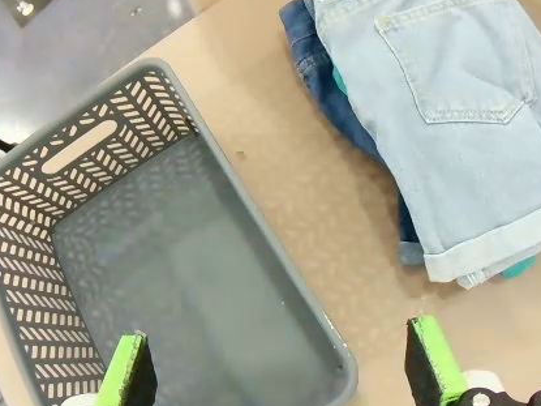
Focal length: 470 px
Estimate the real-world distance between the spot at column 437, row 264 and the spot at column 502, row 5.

23.0 centimetres.

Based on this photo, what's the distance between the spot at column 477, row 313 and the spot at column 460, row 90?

19.4 centimetres.

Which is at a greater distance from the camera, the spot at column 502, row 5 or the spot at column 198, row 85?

The spot at column 198, row 85.

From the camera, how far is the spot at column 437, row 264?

32.2 centimetres.

